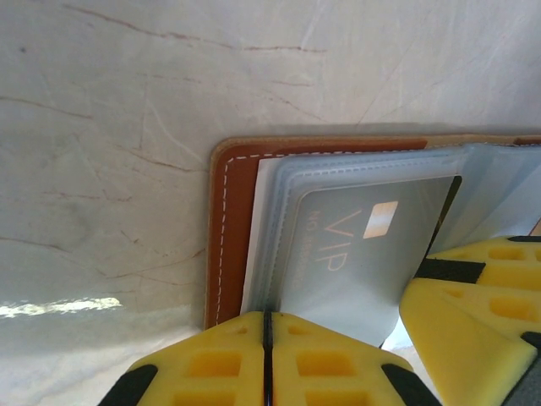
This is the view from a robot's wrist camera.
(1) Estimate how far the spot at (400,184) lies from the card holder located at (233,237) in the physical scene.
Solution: roughly 46 mm
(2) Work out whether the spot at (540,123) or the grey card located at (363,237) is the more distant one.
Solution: The farther one is the spot at (540,123).
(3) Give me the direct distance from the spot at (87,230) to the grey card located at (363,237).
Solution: Looks like 67 mm.
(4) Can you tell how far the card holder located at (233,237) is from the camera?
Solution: Close to 77 mm.
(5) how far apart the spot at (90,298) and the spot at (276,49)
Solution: About 65 mm.
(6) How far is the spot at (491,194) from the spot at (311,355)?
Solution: About 90 mm.
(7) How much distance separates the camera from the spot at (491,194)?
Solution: Estimated at 115 mm.
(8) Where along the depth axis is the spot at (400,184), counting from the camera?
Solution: Close to 87 mm.
